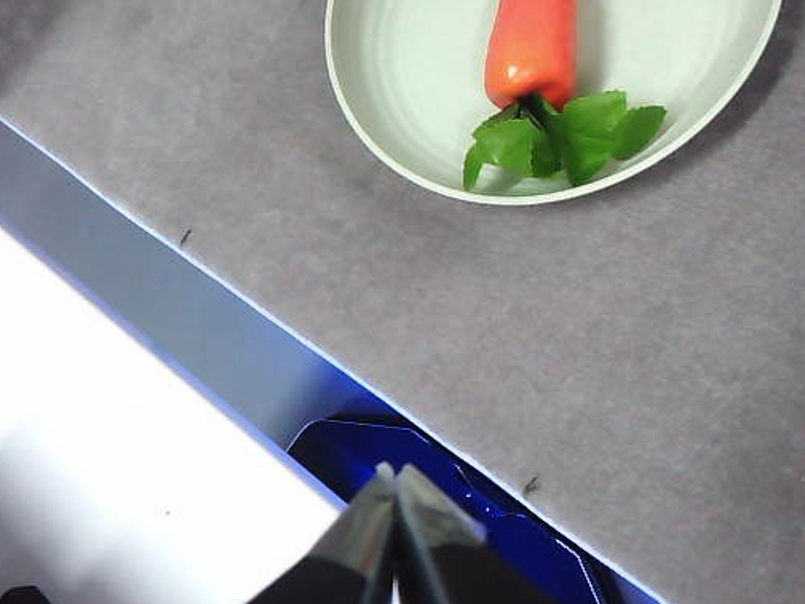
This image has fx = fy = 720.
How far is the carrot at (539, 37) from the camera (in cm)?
30.1
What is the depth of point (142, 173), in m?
0.402
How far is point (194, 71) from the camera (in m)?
0.406
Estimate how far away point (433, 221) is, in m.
0.344
